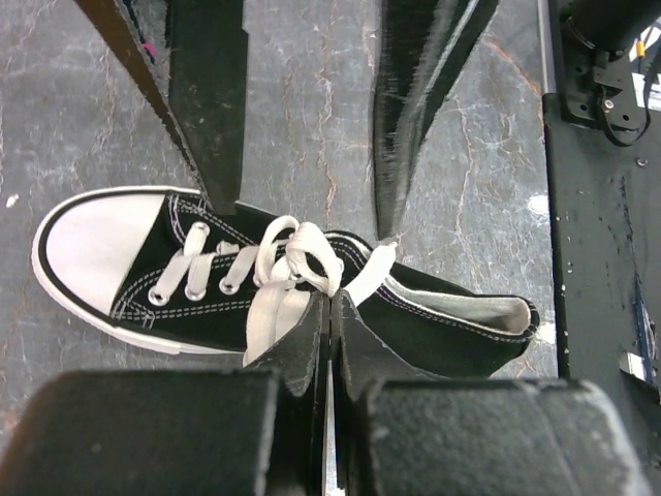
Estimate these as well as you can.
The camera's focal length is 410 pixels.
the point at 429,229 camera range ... 28 cm.
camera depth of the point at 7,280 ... 22 cm.
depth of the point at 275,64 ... 30 cm.
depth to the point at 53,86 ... 26 cm.
